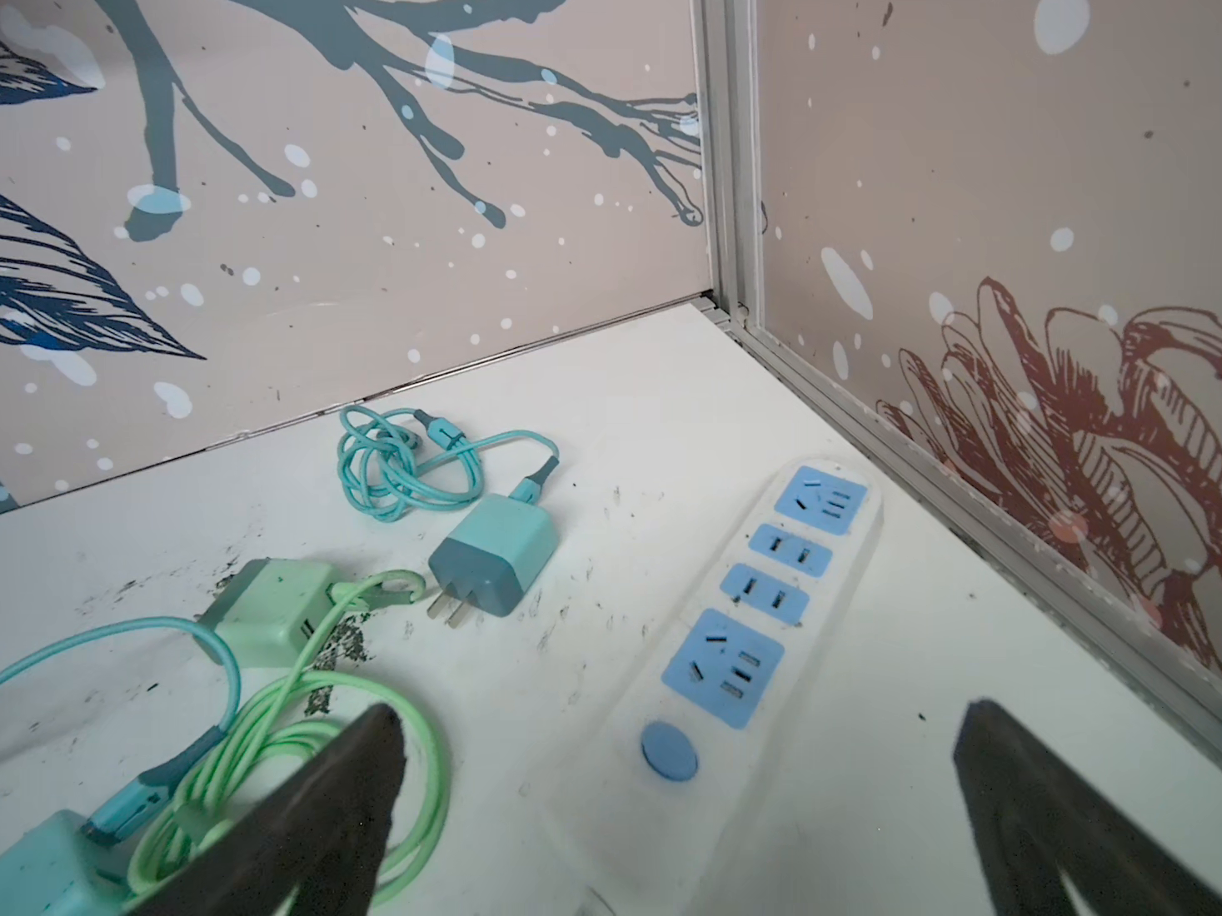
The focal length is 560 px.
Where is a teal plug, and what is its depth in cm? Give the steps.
Pixel: (493, 552)
Edges: (461, 521), (534, 582)
Apparent span = √((534 - 461)² + (582 - 521)²) = 95 px
True span ≈ 4.5 cm
Distance from the camera = focal length × true span / apparent span = 560 × 4.5 / 95 = 26.5 cm
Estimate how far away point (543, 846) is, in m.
0.189
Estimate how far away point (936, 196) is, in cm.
31.4
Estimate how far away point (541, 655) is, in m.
0.245
